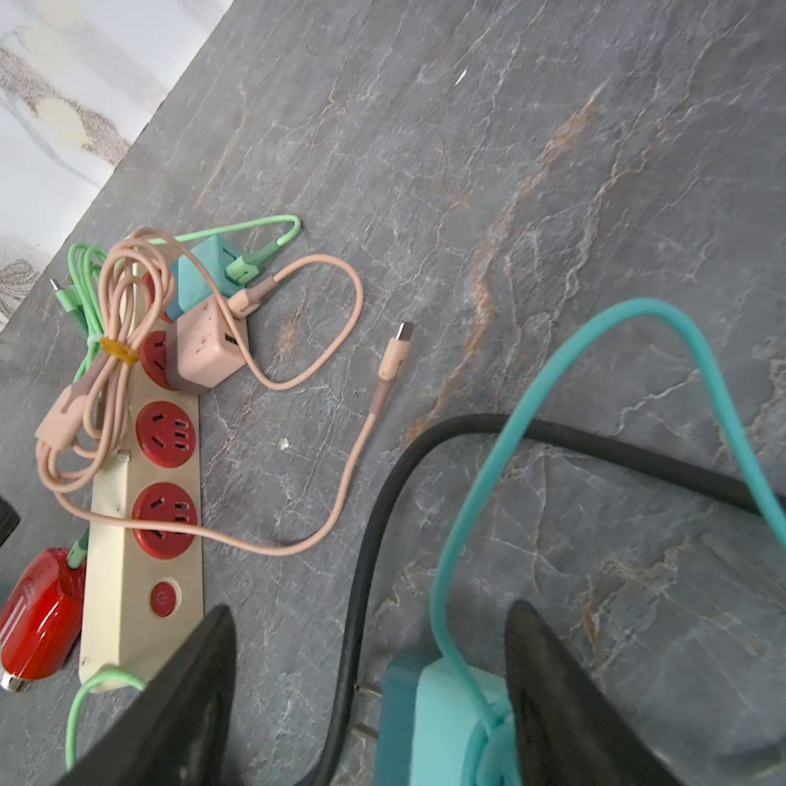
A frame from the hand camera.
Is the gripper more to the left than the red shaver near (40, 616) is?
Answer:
No.
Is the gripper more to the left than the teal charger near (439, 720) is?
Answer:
Yes.
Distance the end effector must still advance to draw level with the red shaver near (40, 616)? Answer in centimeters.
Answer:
Approximately 11.3 centimeters.
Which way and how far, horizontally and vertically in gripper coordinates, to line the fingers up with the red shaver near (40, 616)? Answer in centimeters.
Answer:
Left: 19.4 centimeters, down: 14.7 centimeters.
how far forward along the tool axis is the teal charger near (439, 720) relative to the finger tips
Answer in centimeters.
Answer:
Approximately 1.3 centimeters.
